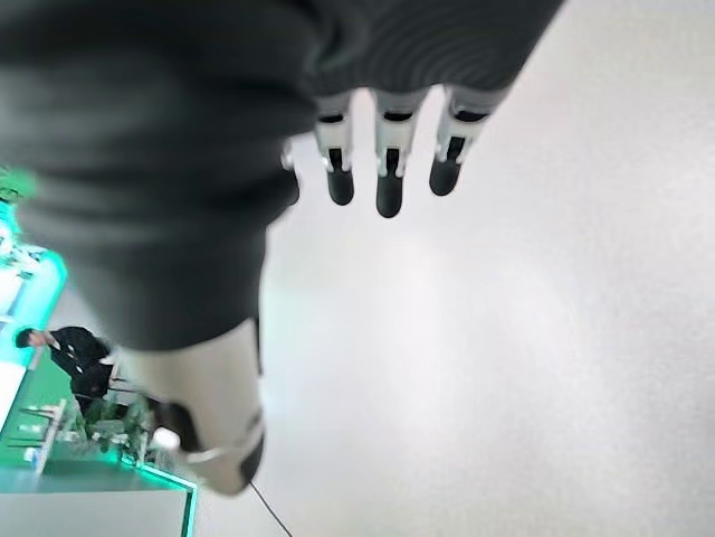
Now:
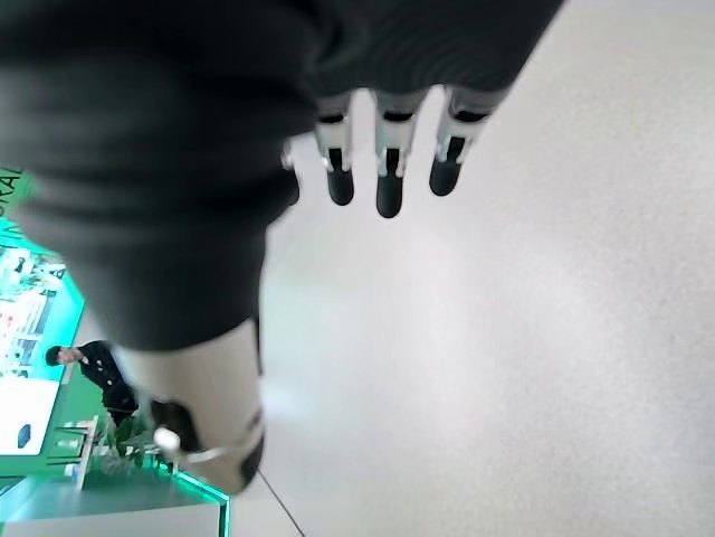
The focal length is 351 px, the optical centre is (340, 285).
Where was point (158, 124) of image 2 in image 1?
on the gripper
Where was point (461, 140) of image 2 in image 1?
on the gripper
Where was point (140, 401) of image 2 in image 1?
on the gripper
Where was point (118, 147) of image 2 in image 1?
on the gripper
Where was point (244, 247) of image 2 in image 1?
on the gripper
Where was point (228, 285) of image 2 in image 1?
on the gripper
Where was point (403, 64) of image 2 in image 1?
on the gripper
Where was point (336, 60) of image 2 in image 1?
on the gripper
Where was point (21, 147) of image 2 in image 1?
on the gripper
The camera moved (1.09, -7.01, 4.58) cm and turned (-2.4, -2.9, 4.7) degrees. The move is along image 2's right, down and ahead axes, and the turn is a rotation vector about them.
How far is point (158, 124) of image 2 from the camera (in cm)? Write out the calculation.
In image 1: it moves with the camera, so can't triangulate
Estimated depth ≈ 5.5 cm
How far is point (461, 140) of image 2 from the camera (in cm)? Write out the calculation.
In image 1: it moves with the camera, so can't triangulate
Estimated depth ≈ 13.5 cm
